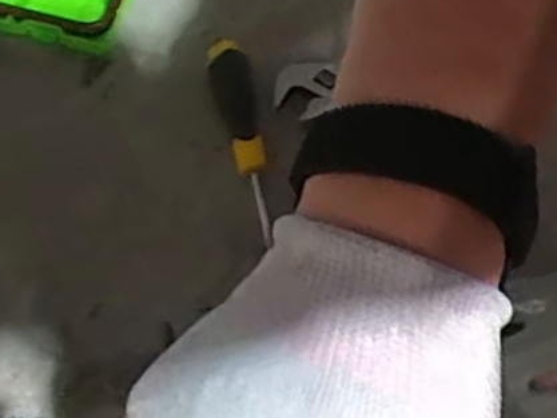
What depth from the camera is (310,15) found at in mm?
651

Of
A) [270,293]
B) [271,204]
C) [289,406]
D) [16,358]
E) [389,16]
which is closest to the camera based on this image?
[289,406]

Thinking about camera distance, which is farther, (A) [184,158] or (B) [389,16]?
(A) [184,158]

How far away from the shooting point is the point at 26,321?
561 millimetres

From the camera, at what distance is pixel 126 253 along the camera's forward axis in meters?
0.587

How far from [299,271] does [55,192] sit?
40.6 cm

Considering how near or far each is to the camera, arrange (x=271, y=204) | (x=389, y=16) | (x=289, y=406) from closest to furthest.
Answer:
(x=289, y=406) → (x=389, y=16) → (x=271, y=204)

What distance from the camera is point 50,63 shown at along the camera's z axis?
0.637 metres

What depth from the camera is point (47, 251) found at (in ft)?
1.912

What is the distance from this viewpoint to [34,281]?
57.1 cm

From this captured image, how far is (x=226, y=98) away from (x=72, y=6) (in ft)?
0.487

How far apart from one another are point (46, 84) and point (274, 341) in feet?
1.533

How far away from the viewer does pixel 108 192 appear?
60.3cm

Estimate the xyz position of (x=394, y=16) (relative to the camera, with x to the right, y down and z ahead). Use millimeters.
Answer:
(35, -58, 256)

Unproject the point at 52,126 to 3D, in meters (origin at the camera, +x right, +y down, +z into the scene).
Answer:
(-0.163, -0.060, 0.614)

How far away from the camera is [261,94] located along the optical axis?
62.6 cm

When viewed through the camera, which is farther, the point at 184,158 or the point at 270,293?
the point at 184,158

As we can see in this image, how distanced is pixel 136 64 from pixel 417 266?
0.456m

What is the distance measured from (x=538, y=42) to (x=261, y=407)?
0.130 m

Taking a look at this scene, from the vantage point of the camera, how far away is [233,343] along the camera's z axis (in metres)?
0.220

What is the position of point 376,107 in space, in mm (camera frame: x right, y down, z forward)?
(27, -28, 238)

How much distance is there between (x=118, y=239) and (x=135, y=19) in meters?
0.175
